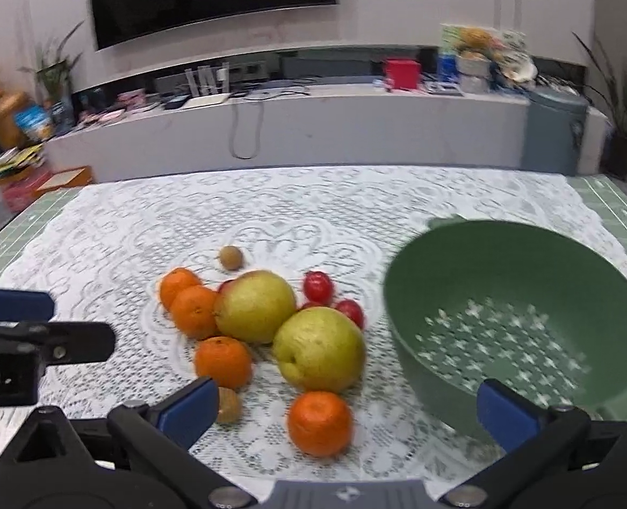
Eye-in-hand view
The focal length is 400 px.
distance from the colander at (516, 311) to the orange at (321, 423) is roughly 8 inches
In this image, the depth of the orange at (321, 423) is roughly 9 inches.
A string stretched from the pear at (318, 348) to the spot at (150, 11) would measure 76 inches.
